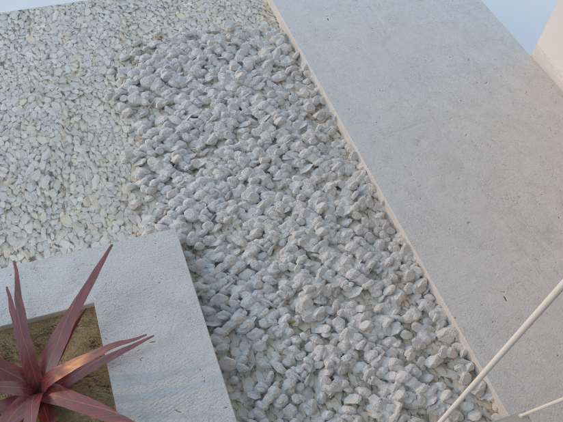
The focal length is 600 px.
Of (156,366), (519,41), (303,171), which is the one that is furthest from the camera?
(519,41)

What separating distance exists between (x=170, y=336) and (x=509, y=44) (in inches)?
88.7

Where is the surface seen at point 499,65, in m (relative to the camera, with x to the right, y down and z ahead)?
(1.04, -0.69, 2.98)

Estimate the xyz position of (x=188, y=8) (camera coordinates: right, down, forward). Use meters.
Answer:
(-0.48, -1.04, 3.17)

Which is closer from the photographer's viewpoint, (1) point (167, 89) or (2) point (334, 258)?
(2) point (334, 258)

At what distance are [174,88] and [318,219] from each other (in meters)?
0.96

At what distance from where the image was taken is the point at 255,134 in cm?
262

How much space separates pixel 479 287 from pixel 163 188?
1.26 metres

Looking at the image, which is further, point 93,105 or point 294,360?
point 93,105

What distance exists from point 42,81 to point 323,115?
1285 millimetres

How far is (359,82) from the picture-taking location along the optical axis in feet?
9.28

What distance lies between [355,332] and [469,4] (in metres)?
2.06

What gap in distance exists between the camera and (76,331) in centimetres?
192

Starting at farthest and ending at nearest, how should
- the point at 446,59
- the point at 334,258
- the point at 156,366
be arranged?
the point at 446,59 → the point at 334,258 → the point at 156,366

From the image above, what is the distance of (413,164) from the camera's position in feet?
8.31

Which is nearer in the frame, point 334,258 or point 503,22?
point 334,258

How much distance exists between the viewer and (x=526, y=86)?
290 cm

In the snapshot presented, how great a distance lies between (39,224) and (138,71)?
2.98 ft

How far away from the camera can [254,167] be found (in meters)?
2.53

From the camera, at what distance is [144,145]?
2.51 meters

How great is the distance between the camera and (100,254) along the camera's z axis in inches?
81.7

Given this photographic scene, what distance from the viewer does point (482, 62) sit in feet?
9.79

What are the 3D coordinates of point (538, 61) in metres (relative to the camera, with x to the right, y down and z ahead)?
(1.23, -0.71, 3.00)
